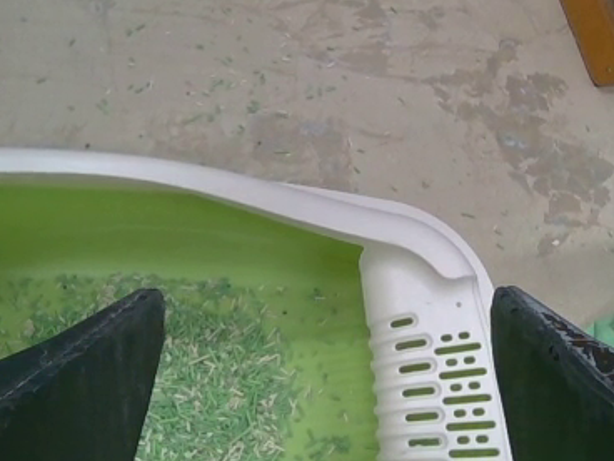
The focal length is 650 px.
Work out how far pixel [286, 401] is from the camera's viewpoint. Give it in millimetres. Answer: 401 millimetres
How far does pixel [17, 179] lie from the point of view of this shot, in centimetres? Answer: 28.6 centimetres
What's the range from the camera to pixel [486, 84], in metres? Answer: 0.531 metres
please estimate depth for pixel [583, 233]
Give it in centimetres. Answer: 48.9 centimetres
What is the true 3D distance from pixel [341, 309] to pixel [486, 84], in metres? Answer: 0.240 metres
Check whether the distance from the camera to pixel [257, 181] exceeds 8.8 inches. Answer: Yes
